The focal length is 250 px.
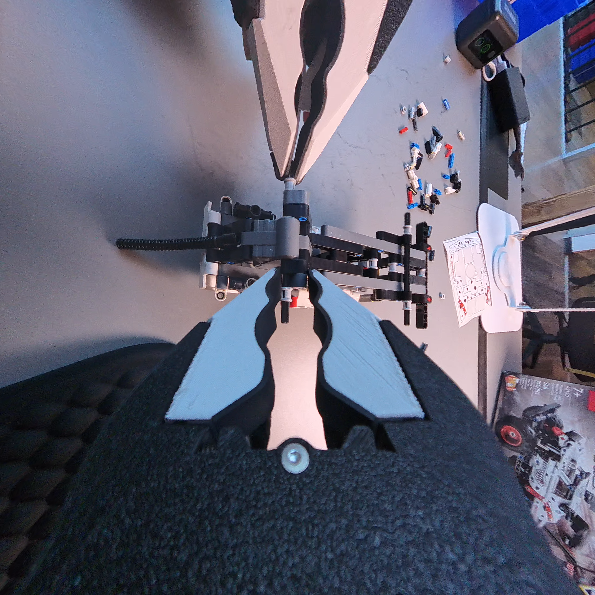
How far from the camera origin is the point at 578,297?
2.93m

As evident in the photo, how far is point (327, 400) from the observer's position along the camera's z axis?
0.07 metres

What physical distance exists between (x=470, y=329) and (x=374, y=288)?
12.17 inches

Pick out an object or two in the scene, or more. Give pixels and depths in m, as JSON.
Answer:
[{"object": "chassis", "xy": [338, 254], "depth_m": 0.178}, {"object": "sticker sheet", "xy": [467, 277], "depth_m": 0.397}]

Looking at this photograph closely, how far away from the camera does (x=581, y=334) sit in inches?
65.78

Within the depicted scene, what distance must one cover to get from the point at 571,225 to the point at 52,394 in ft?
7.76

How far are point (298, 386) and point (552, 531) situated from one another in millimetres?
395

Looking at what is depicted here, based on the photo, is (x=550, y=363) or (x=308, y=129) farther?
(x=550, y=363)

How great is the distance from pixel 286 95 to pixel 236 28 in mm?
174

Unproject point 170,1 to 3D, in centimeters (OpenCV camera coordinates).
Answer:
(-9.8, -22.9, 19.3)

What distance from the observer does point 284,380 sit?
23.0 cm

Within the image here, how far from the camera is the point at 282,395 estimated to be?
22.8cm

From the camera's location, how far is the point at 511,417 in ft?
1.33

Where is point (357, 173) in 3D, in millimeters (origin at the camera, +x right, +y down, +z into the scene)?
(69, -143, 288)

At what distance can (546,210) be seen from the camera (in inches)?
78.41

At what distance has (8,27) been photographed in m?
0.15

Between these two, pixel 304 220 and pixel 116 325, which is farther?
pixel 116 325

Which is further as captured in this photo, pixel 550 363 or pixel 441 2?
pixel 550 363
